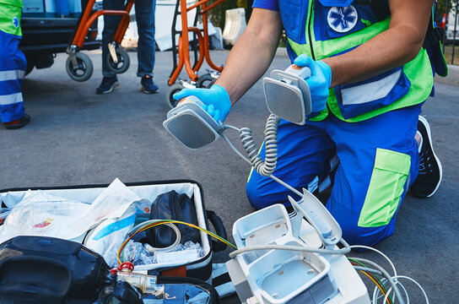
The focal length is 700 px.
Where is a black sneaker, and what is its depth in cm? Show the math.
Position in the image: (426, 165)
Endpoints: (426, 119), (427, 197)
Size in pixels = √((427 - 426)² + (197 - 119)²) = 78 px
Physical size ≈ 29.9 cm
Distance from the camera = focal length × physical size / size in pixels = 700 × 29.9 / 78 = 268.3 cm
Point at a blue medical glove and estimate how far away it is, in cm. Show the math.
Position in the image: (316, 80)
Endpoints: (308, 56), (323, 109)
Size in pixels = √((323 - 308)² + (109 - 56)²) = 55 px
Physical size ≈ 14.3 cm
Distance from the camera = focal length × physical size / size in pixels = 700 × 14.3 / 55 = 182.0 cm
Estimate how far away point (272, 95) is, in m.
1.761
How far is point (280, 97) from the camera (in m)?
1.739
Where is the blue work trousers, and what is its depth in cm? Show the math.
Position in the image: (355, 172)
Endpoints: (251, 176), (418, 165)
Size in pixels = √((418 - 251)² + (176 - 165)²) = 167 px
Physical size ≈ 55.8 cm
Distance from the camera = focal length × physical size / size in pixels = 700 × 55.8 / 167 = 233.9 cm
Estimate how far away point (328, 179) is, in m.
2.671
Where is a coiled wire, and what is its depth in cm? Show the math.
Position in the image: (268, 143)
Endpoints: (261, 175), (271, 114)
Size in pixels = √((271 - 261)² + (175 - 114)²) = 62 px
Physical size ≈ 16.2 cm
Distance from the camera = focal length × physical size / size in pixels = 700 × 16.2 / 62 = 182.9 cm
